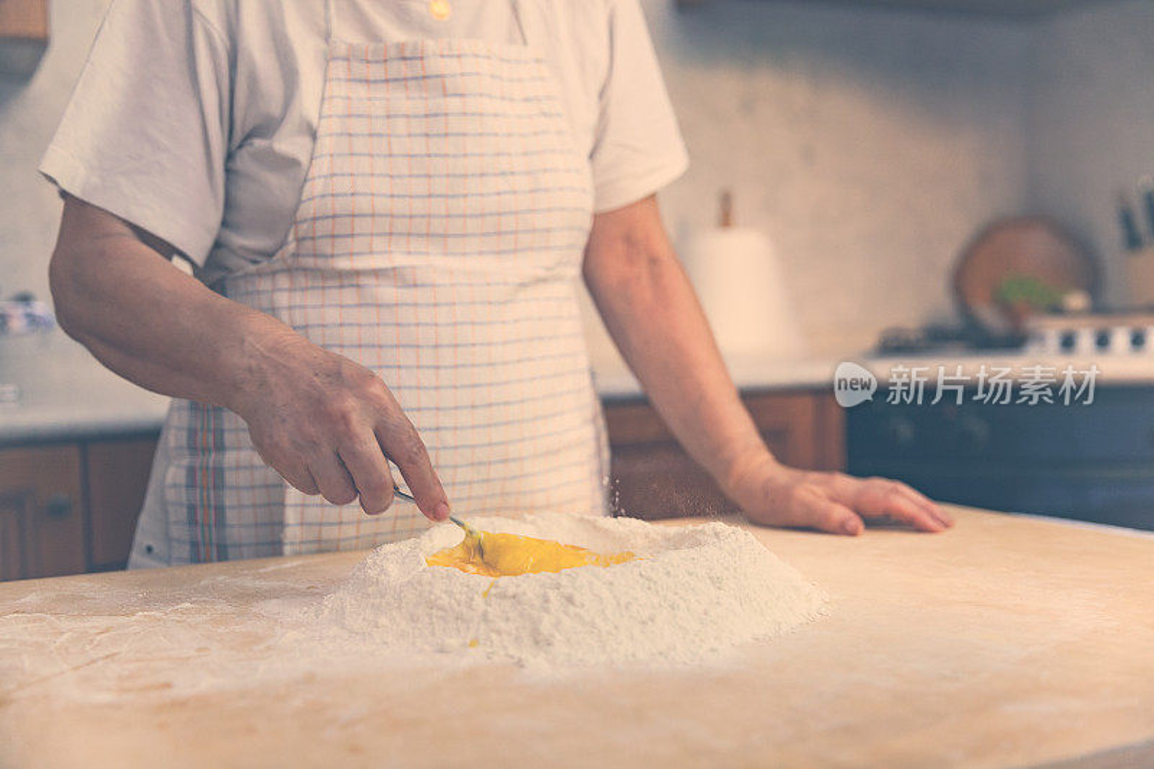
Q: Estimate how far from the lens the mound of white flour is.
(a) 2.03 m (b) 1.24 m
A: b
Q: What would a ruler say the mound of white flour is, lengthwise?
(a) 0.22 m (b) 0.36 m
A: b
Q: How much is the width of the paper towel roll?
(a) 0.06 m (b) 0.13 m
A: b
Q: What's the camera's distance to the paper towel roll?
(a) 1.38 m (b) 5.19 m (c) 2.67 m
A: c
